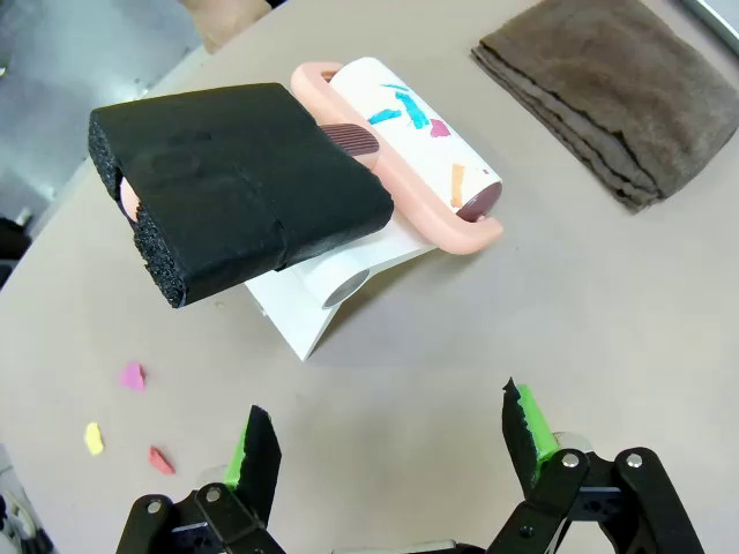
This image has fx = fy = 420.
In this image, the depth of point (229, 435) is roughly 246 millimetres.
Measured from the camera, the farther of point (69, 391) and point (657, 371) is point (69, 391).
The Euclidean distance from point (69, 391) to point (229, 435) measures 157 millimetres.
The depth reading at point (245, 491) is 102 millimetres.
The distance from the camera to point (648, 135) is 217 millimetres.
